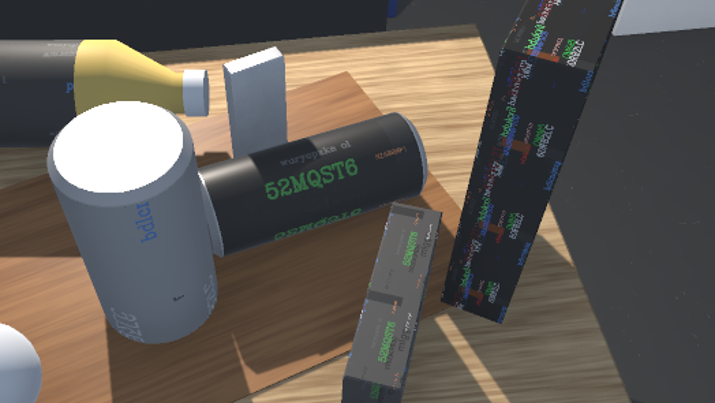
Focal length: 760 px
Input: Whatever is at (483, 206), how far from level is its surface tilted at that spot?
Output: 90 deg
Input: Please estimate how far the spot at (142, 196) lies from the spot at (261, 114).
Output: 15.3 centimeters
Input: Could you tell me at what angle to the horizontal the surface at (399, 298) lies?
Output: 0 deg
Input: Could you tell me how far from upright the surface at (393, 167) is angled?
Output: 38 deg
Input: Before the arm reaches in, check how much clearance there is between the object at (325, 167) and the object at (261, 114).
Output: 1.6 centimeters
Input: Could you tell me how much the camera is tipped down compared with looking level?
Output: 48 deg
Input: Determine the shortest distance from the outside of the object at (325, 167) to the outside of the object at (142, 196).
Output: 0.3 centimeters
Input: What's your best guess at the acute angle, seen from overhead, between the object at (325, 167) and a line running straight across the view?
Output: 24 deg
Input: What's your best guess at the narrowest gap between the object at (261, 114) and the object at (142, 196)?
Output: 6.9 centimeters
